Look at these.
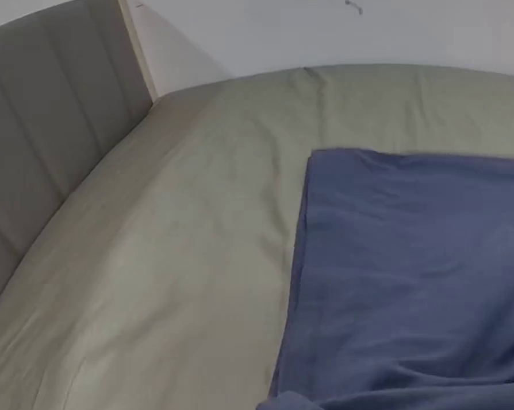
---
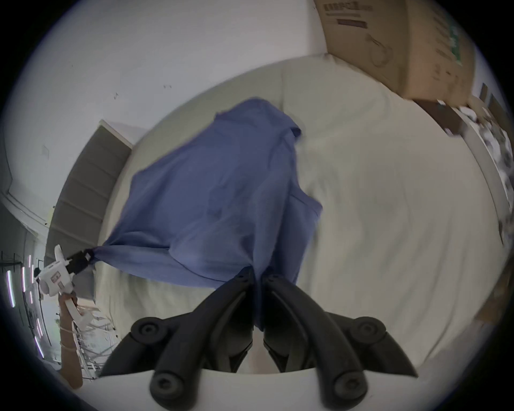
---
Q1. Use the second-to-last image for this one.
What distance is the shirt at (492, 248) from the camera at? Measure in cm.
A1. 23.3

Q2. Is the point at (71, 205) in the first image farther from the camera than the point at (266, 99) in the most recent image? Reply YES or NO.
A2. YES

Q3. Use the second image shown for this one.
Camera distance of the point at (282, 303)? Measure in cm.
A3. 6.5

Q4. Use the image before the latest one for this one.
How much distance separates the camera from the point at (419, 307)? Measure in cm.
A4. 20.8

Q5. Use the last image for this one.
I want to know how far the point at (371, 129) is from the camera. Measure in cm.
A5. 23.4

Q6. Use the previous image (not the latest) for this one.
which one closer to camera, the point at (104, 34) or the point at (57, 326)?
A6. point at (57, 326)

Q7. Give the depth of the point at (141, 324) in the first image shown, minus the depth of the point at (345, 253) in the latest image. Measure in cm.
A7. 10.4

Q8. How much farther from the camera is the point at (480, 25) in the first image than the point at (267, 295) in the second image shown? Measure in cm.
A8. 60.1

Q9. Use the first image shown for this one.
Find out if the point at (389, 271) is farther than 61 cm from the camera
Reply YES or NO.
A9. NO

